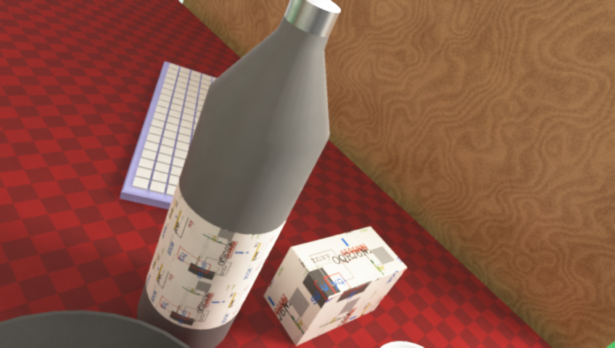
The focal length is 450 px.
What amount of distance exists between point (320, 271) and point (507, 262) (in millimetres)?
372

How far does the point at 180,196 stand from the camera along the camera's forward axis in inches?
12.79

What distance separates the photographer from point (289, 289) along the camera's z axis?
0.451 m

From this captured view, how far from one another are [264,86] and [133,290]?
0.264 meters

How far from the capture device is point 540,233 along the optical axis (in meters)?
0.634

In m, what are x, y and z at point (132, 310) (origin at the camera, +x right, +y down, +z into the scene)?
(-0.159, 0.124, 0.411)

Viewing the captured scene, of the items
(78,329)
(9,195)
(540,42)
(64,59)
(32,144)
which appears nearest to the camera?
(78,329)

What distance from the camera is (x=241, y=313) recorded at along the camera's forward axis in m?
0.457

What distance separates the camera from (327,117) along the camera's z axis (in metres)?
0.305

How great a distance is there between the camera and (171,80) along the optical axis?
0.736 metres

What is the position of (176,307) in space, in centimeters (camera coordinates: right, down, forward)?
(-10.5, 10.7, 36.3)

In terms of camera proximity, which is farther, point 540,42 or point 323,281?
point 540,42

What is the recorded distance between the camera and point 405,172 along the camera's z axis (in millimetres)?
767

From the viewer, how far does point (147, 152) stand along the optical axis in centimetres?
56.7

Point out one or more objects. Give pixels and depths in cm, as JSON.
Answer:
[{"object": "bottle", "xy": [241, 177], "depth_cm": 29.0}, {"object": "box", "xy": [332, 282], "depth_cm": 42.9}]

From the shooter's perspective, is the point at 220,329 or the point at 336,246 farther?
the point at 336,246

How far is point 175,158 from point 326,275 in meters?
0.267

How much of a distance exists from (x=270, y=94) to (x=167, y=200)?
0.969 feet
